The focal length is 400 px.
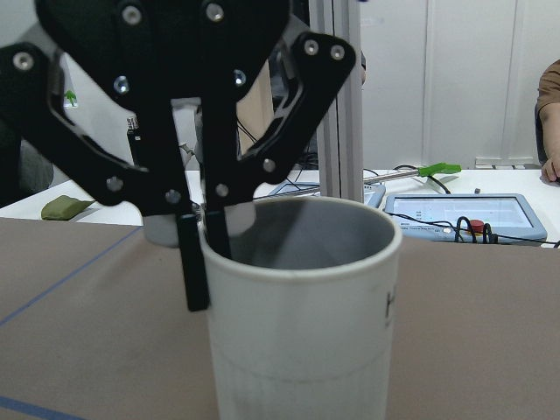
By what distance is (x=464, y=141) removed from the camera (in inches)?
91.68

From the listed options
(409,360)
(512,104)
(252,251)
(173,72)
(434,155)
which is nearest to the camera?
(173,72)

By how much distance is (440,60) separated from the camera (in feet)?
7.204

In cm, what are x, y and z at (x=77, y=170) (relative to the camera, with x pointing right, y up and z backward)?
(-7.4, 1.4, -14.6)

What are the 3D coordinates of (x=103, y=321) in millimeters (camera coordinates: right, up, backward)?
(-222, -141, -506)

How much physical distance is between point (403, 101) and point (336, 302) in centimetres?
237.5

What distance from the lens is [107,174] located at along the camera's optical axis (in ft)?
0.489

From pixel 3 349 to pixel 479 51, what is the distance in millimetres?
2371

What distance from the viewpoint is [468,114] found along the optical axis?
2.266m

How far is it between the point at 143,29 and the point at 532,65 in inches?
96.86

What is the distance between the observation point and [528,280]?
0.498 m

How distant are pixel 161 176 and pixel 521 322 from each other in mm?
431

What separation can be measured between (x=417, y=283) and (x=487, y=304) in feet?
0.273

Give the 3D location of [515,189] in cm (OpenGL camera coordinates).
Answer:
(59.7, 4.9, -102.8)

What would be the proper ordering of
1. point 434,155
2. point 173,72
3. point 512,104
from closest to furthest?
point 173,72 < point 512,104 < point 434,155

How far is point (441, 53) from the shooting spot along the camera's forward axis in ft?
7.156

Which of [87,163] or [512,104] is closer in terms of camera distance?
[87,163]

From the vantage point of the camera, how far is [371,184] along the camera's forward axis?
108.0 cm

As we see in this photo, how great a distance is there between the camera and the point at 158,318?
1.650ft

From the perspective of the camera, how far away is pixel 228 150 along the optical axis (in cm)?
15.8

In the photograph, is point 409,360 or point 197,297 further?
point 409,360

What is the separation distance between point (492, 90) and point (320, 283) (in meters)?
2.429
